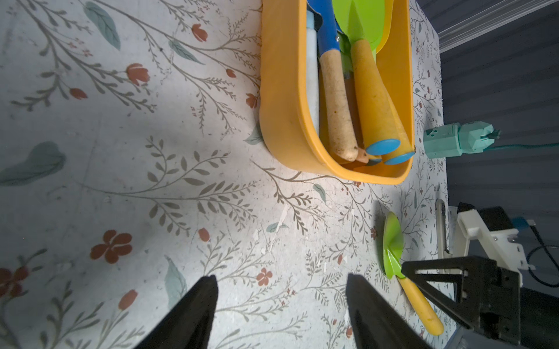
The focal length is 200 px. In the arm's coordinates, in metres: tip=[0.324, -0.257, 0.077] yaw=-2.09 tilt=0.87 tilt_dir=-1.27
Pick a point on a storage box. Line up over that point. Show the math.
Storage box: at (292, 140)
Going straight down, the gripper lands at: (226, 257)
Gap right in the image ≈ 0.023 m
Gap up in the image ≈ 0.075 m
Image right, in the arm's axes = (cos(yaw), sin(yaw)) = (cos(-2.09), sin(-2.09)) = (-0.496, -0.868)
Image up, in the arm's axes = (-sin(yaw), cos(yaw)) = (0.868, -0.496)
Move = gap right × image right + gap up × image up = 0.023 × (-0.496, -0.868) + 0.075 × (0.868, -0.496) = (0.054, -0.057) m
New position = tip + move = (0.324, -0.257) + (0.054, -0.057) = (0.378, -0.314) m
Length of the move = √(0.054² + (-0.057)²) = 0.079 m
Lined up to begin with (within 0.02 m)? 0.079 ≥ 0.02, so no
